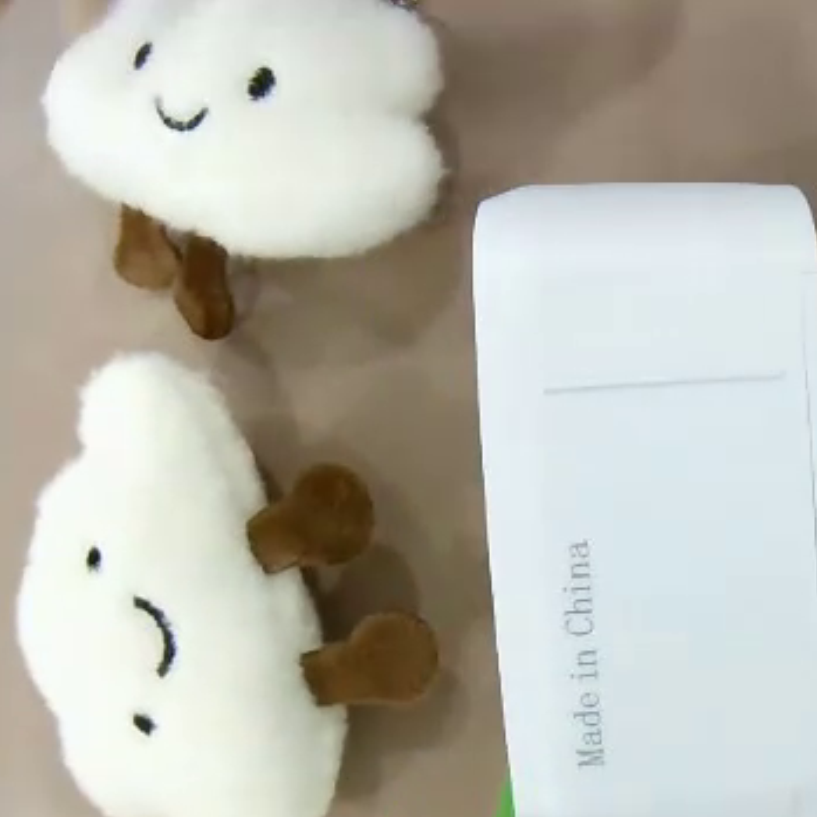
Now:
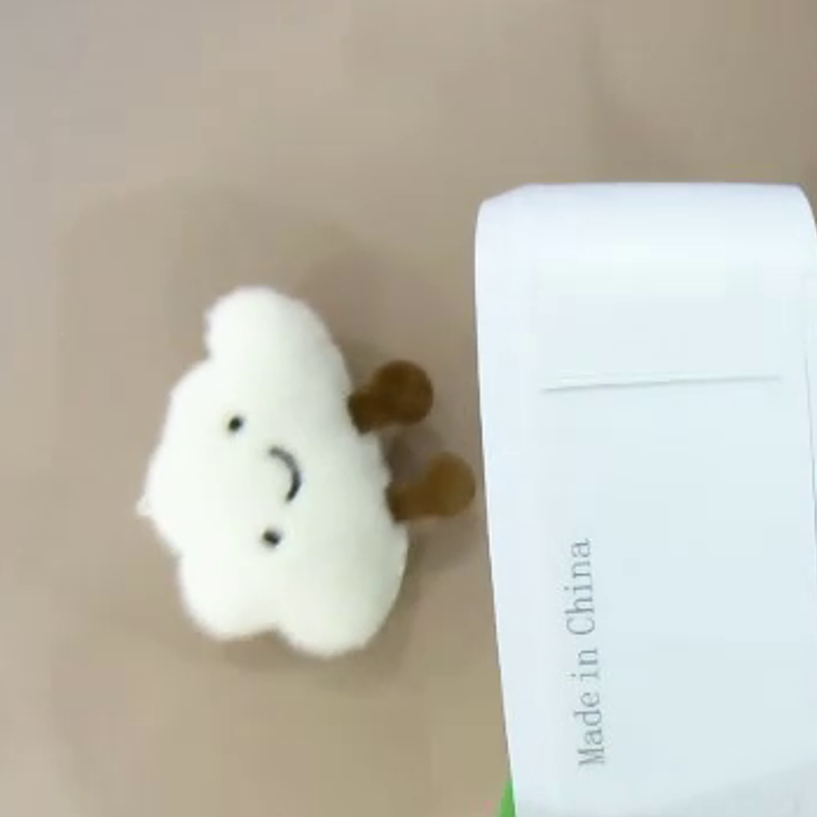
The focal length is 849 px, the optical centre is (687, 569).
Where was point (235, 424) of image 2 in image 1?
[97, 557]
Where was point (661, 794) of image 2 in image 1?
moved
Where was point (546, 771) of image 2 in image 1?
moved
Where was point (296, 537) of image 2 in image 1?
[176, 722]
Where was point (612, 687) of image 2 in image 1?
moved
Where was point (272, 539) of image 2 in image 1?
[150, 718]
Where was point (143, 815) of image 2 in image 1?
out of view
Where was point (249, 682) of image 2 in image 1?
out of view
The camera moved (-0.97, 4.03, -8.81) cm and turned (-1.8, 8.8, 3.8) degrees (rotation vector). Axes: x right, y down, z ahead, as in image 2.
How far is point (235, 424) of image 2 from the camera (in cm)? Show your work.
Same point in image 1: (97, 557)
Lens distortion: too large to triangulate
Estimated depth ~ 20.2 cm
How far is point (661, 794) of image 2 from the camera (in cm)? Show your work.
Same point in image 1: it moved, so can't triangulate
Estimated depth ~ 11.6 cm
